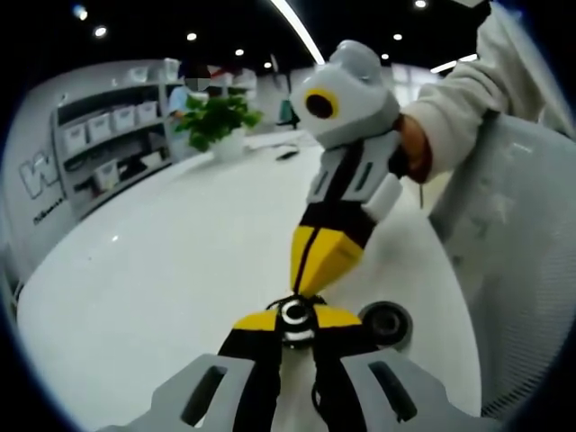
<question>How far back from the lens is the wheel at pixel (x=296, y=315) in cm?</question>
<answer>About 12.3 centimeters from the camera.</answer>
<question>Estimate how far from the lens the surface at (x=455, y=209) is. Report lengths in cm.</question>
<answer>Depth: 19.5 centimeters.</answer>
<question>Find the difference in distance from the camera, the surface at (x=394, y=208) versus the surface at (x=315, y=227). Report lengths in cm.</question>
<answer>12.9 centimeters.</answer>
<question>Next: the surface at (x=364, y=216) or the surface at (x=432, y=235), which is closer to the camera?</question>
<answer>The closer one is the surface at (x=364, y=216).</answer>
<question>Please report the distance between the lens and the surface at (x=425, y=337). Report lengths in cm.</question>
<answer>I'd say 9.7 centimeters.</answer>
